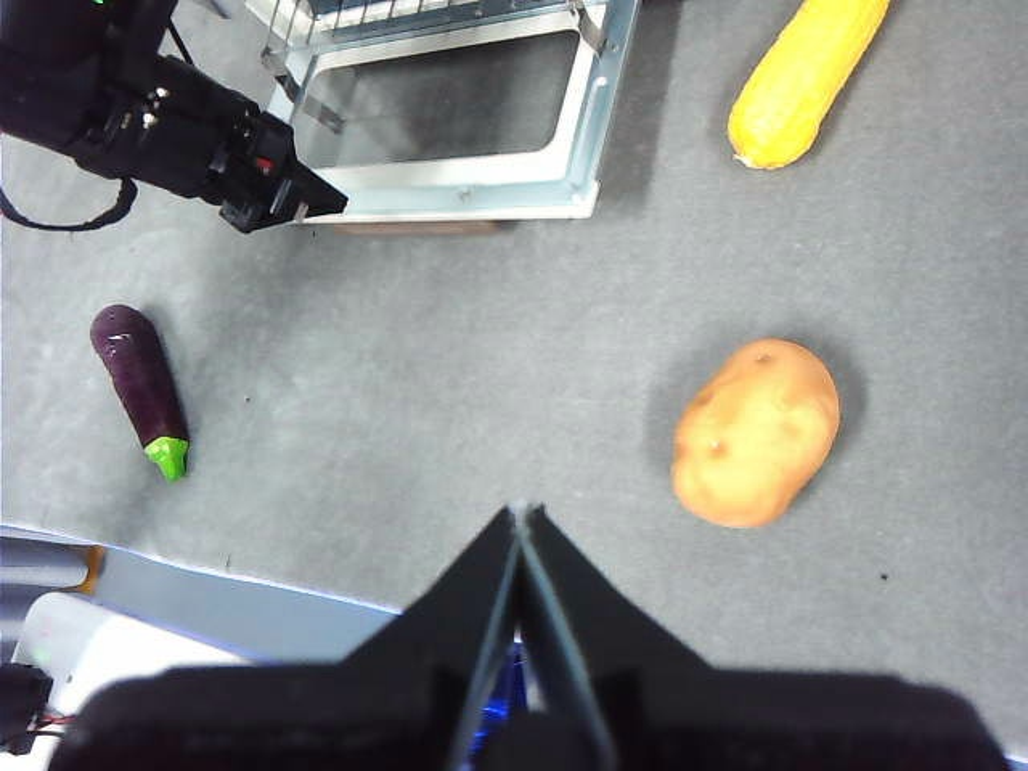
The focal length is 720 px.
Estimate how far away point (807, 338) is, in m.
0.376
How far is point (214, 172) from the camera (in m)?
0.385
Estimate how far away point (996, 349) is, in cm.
33.7
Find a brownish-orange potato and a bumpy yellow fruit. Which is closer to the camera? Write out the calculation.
Brownish-orange potato: pixel (755, 434), depth ≈ 32.2 cm
Bumpy yellow fruit: pixel (787, 97), depth ≈ 37.2 cm
Comparison: 32.2 < 37.2
Closer to the camera: brownish-orange potato
